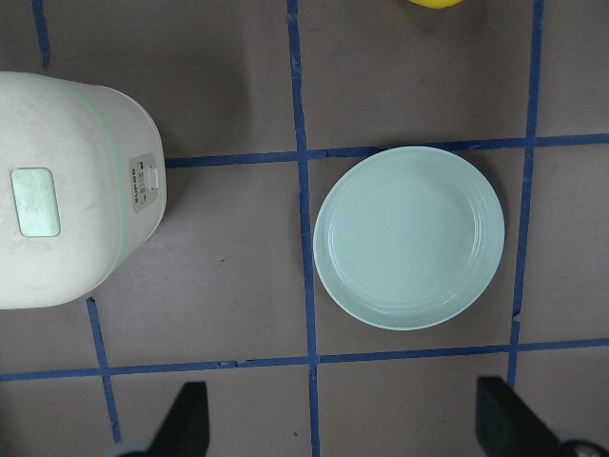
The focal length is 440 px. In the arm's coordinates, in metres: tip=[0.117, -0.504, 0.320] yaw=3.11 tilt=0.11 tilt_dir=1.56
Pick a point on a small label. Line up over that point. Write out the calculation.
Small label: pixel (143, 167)
Going straight down, the gripper lands at: (317, 226)
Gap right in the image ≈ -0.144 m
Gap up in the image ≈ 0.069 m
Image right, in the arm's axes = (cos(yaw), sin(yaw)) = (cos(3.11), sin(3.11)) = (-1.000, 0.032)
Image up, in the arm's axes = (-sin(yaw), cos(yaw)) = (-0.032, -1.000)
Move = gap right × image right + gap up × image up = -0.144 × (-1.000, 0.032) + 0.069 × (-0.032, -1.000) = (0.142, -0.074) m
New position = tip + move = (0.117, -0.504) + (0.142, -0.074) = (0.259, -0.578) m
Length of the move = √(0.142² + (-0.074)²) = 0.160 m
Lined up before moving (within 0.02 m)? 0.160 ≥ 0.02, so no
